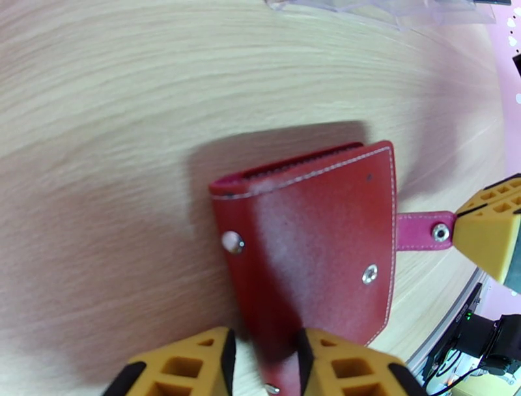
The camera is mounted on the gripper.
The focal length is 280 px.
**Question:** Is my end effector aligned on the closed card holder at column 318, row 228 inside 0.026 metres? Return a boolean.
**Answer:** False

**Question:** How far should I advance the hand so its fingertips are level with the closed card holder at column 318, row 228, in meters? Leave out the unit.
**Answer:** 0.015

